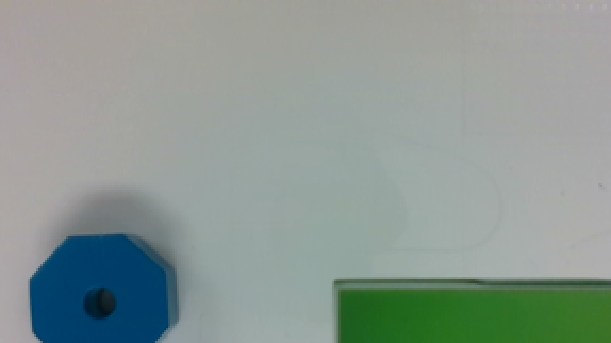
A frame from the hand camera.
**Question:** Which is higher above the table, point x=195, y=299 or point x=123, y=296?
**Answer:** point x=123, y=296

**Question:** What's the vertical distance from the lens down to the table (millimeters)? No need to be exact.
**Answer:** 371

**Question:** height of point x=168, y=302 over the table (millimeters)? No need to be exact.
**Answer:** 23

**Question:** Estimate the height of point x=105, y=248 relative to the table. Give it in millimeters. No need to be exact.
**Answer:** 27

